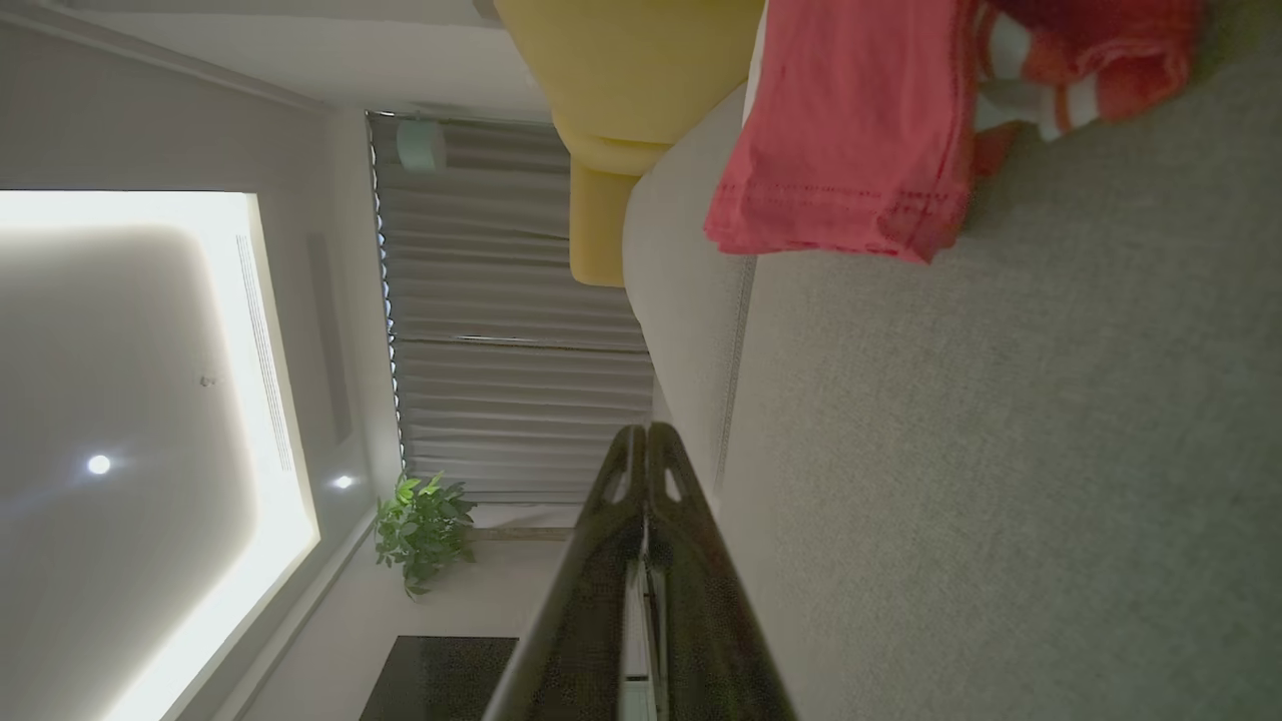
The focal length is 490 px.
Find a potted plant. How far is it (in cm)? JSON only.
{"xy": [421, 522], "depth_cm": 336.5}
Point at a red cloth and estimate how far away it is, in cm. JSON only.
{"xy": [852, 168], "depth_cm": 15.3}
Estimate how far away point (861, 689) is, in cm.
20.6
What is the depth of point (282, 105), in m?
2.772
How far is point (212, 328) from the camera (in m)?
2.565
